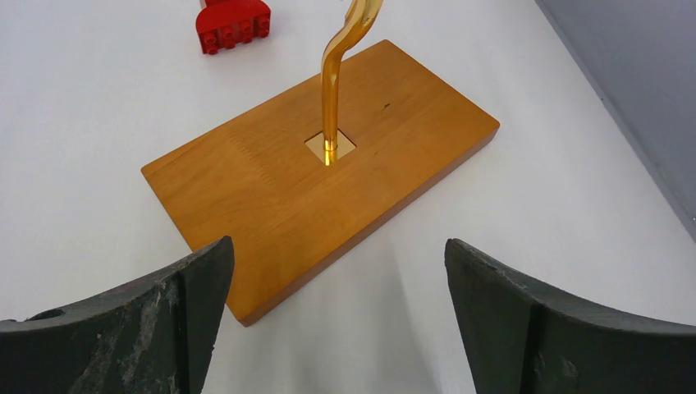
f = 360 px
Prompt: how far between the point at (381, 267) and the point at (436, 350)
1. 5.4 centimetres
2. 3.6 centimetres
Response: 1. 5.4 centimetres

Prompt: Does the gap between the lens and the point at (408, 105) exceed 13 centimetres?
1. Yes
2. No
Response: 1. Yes

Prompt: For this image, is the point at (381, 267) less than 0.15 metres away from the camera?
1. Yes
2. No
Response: 2. No

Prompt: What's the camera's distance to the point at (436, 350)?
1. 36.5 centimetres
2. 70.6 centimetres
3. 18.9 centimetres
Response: 3. 18.9 centimetres

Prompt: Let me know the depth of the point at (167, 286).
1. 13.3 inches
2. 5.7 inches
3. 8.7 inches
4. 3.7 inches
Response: 4. 3.7 inches

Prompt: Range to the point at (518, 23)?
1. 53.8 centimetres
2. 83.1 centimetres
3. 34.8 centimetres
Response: 3. 34.8 centimetres

